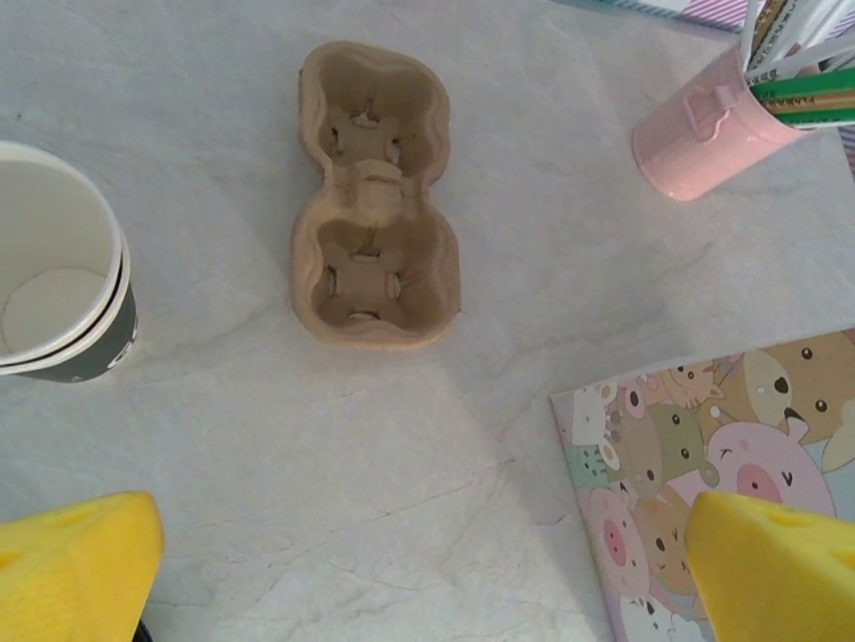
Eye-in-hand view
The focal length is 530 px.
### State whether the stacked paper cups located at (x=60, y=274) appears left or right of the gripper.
It's left for the stacked paper cups located at (x=60, y=274).

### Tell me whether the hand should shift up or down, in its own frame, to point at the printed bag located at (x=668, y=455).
To aim directly at the printed bag located at (x=668, y=455), the end effector must shift, in its own frame, down.

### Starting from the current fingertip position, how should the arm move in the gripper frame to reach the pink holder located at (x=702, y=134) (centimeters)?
It needs 22.7 centimetres right, 2.5 centimetres up and 37.4 centimetres forward.

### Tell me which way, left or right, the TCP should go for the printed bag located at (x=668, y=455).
That's right.

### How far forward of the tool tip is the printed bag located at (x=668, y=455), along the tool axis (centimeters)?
Still 15.4 centimetres.

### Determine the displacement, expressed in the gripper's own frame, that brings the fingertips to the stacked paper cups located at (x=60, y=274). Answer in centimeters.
In the end effector's frame, the offset from the fingertips to the stacked paper cups located at (x=60, y=274) is 20.1 centimetres left, 3.1 centimetres down and 20.6 centimetres forward.

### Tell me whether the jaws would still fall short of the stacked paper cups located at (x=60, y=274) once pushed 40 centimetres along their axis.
no

